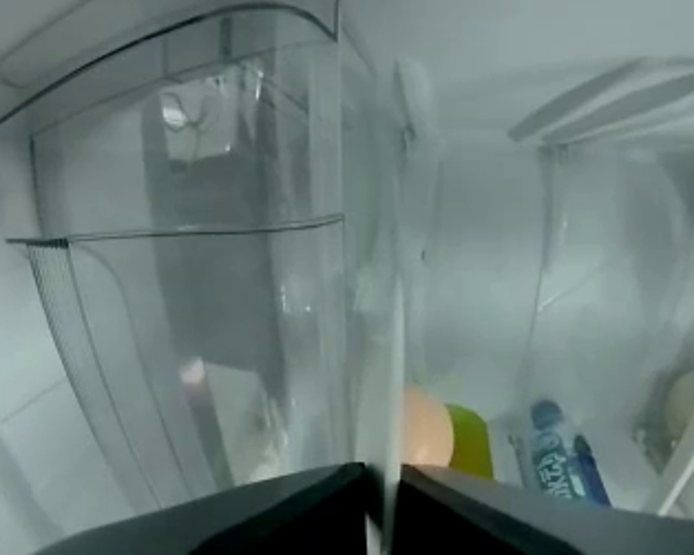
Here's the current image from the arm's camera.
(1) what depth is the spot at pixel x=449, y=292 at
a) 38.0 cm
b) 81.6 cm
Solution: a
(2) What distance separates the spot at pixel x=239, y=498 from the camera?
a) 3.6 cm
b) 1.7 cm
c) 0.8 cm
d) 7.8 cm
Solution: d
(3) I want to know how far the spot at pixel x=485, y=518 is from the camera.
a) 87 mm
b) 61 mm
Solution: b
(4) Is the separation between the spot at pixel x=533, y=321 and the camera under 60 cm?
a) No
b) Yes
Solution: b
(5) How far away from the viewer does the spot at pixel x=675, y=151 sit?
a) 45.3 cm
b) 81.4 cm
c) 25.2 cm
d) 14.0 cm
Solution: c
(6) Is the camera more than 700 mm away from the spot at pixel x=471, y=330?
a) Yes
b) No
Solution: b
